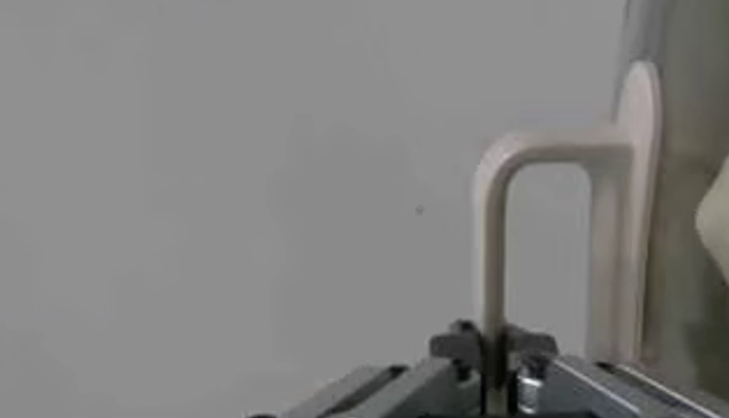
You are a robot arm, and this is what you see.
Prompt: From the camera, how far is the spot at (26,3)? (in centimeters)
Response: Its depth is about 51.8 centimeters.

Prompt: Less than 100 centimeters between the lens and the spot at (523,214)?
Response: yep

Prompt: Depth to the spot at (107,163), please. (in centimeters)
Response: Around 54.5 centimeters.

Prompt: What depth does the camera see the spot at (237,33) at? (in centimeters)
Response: Roughly 51.0 centimeters from the viewpoint.

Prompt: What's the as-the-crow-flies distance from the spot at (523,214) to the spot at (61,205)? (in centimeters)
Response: Around 32.1 centimeters.

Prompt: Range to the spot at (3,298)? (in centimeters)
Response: Estimated at 58.0 centimeters.

